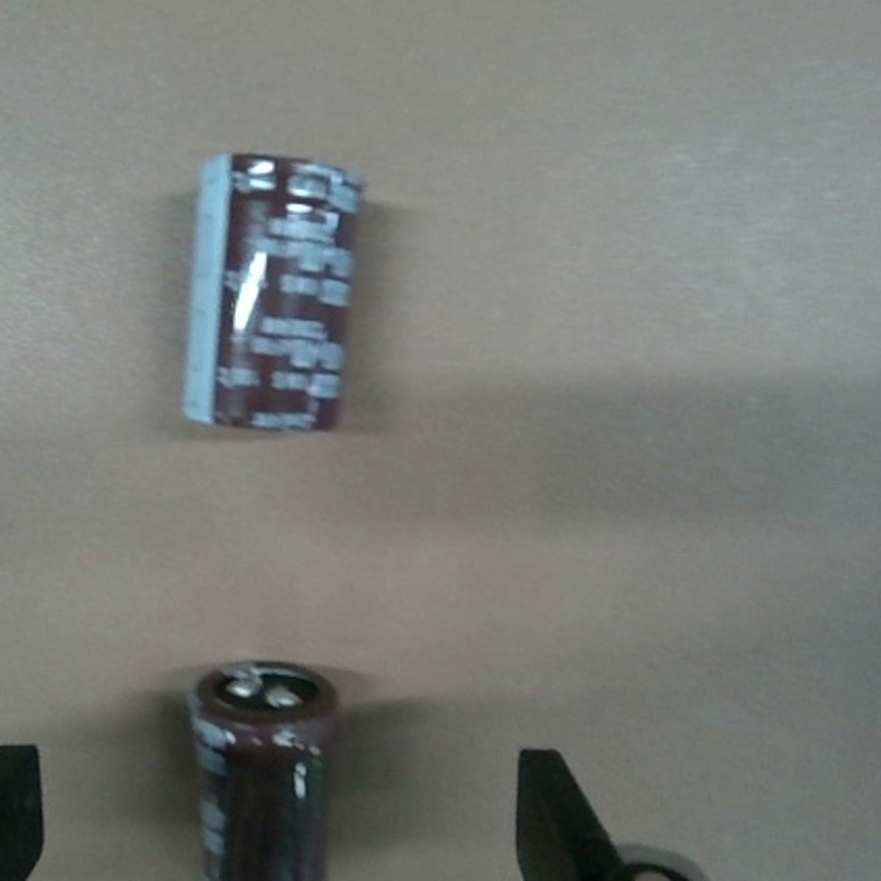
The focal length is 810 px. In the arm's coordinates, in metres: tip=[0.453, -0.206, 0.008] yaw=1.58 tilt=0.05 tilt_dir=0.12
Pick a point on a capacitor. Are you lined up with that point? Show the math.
Capacitor: pixel (265, 717)
Spot straight below the gripper: (278, 793)
Error right in the image ~ -0.002 m
Error up in the image ~ 0.019 m
Image right, in the arm's axes = (cos(yaw), sin(yaw)) = (cos(1.58), sin(1.58)) = (-0.009, 1.000)
Image up, in the arm's axes = (-sin(yaw), cos(yaw)) = (-1.000, -0.009)
Move = error right * image right + error up * image up = -0.002 * (-0.009, 1.000) + 0.019 * (-1.000, -0.009) = (-0.019, -0.002) m
Goal = tip + move = (0.453, -0.206) + (-0.019, -0.002) = (0.434, -0.208) m
Length of the move = sqrt((-0.019)**2 + (-0.002)**2) = 0.019 m
Lined up (within 0.02 m)? 0.019 < 0.02, so yes
